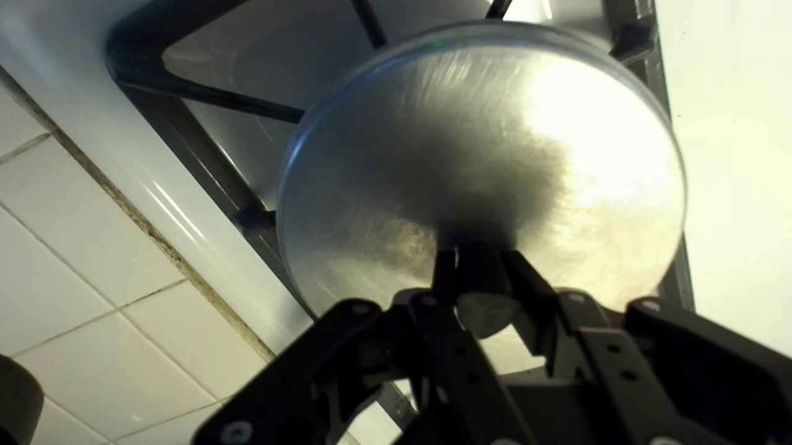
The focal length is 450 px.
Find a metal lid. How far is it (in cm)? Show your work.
Location: (371, 185)
Edges: (281, 170), (682, 162)
Span in pixels = sqrt((682 - 281)^2 + (170 - 162)^2) = 401 px
Real span: about 13.4 cm
Distance from the camera = focal length * real span / span in pixels = 450 * 13.4 / 401 = 15.0 cm
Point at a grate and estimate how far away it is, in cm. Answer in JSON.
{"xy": [247, 104], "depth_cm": 22.0}
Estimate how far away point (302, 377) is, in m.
0.095
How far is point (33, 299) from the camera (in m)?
0.301
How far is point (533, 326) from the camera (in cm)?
14.4
